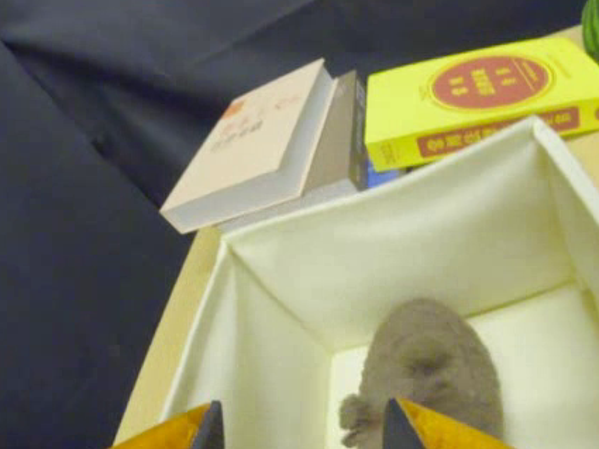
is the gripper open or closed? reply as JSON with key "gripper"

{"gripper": "open"}

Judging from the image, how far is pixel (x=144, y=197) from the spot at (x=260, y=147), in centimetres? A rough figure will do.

approx. 57 centimetres

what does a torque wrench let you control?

how tightly a fastener is turned

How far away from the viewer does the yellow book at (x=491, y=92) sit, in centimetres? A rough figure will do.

approx. 42 centimetres

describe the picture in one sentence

An open gripper with orange on its fingers is over a cream fabric-like bin with a brownish-grey oval object inside, with thick books behind it and dark cloth in the background.

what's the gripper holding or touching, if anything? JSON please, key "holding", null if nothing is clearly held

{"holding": null}

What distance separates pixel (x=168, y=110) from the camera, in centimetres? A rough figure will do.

approx. 85 centimetres

